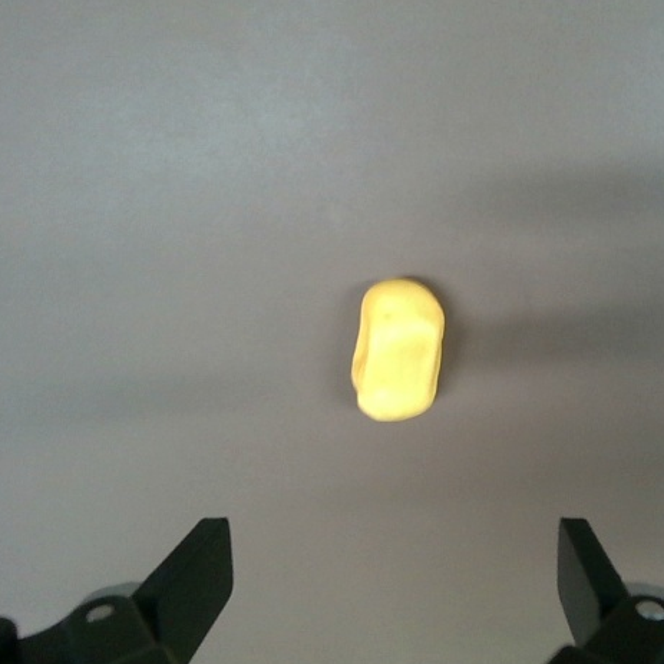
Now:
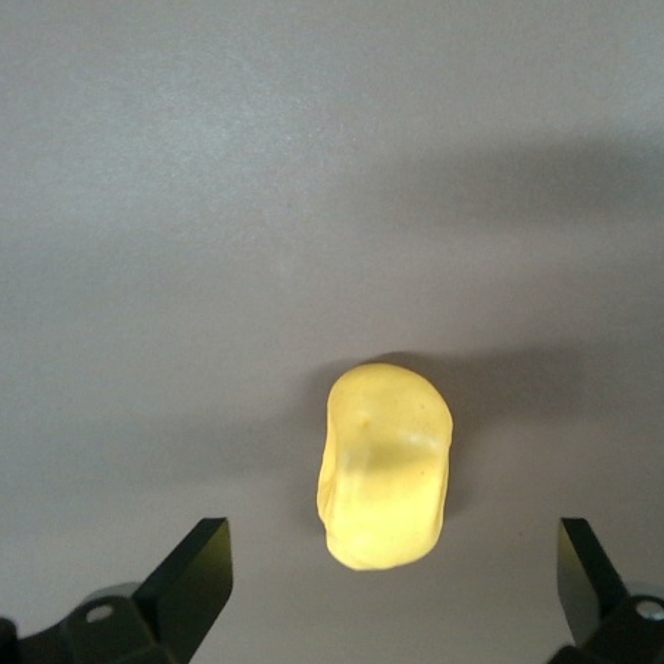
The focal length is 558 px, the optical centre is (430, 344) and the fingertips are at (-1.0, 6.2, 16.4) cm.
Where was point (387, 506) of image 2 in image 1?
[400, 368]
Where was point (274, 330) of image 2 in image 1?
[328, 257]
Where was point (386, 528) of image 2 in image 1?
[399, 383]
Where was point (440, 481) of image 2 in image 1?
[436, 355]
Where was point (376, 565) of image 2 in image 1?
[391, 415]
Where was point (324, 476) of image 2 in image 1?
[358, 351]
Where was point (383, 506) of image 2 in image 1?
[398, 368]
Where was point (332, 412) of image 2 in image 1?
[367, 308]
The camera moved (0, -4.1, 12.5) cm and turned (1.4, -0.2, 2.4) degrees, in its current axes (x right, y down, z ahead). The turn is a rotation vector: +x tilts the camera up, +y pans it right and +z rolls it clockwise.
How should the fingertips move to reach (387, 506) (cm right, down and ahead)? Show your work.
Match in image 1: (400, 368)
Lens distortion: small
Corrected for the turn = (400, 368) rotated by (-1.4, 0.2, -2.4) degrees = (403, 383)
Parallax in y = 383 − 506 = -123 px
Pixels from centre = 383 − 344 = 39 px
Depth = (focal length × move down − pixels from centre × move ahead) / parallax = (558 × (-4.1) − 39 × 12.5) / (-123) = (-2287.8 − 487.5) / (-123) = -2775.3 / (-123) = 22.6 cm
Right of the camera = (x − centre x) × depth / focal length = (387 − 430) × 22.6 / 558 = -1.7 cm
Down from the camera = (y − centre y) × depth / focal length = (506 − 344) × 22.6 / 558 = 6.6 cm
Offset = (right, down, depth) − fingertips = (-1.7, 6.6, 22.6) − (-1.0, 6.2, 16.4) = (-0.7, 0.4, 6.2) cm
Between the fingers? no
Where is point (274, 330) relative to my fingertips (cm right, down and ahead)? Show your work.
Match in image 1: (328, 257)
Lens distortion: small
Corrected for the turn = (328, 257) rotated by (-1.4, 0.2, -2.4) degrees = (327, 275)
Parallax in y = 275 − 330 = -55 px
Pixels from centre = 275 − 344 = -69 px
Depth = (focal length × move down − pixels from centre × move ahead) / parallax = (558 × (-4.1) − (-69) × 12.5) / (-55) = (-2287.8 − (-862.5)) / (-55) = -1425.3 / (-55) = 25.9 cm
Right of the camera = (x − centre x) × depth / focal length = (274 − 430) × 25.9 / 558 = -7.2 cm
Down from the camera = (y − centre y) × depth / focal length = (330 − 344) × 25.9 / 558 = -0.6 cm
Offset = (right, down, depth) − fingertips = (-7.2, -0.6, 25.9) − (-1.0, 6.2, 16.4) = (-6.2, -6.8, 9.5) cm
Between the fingers? no
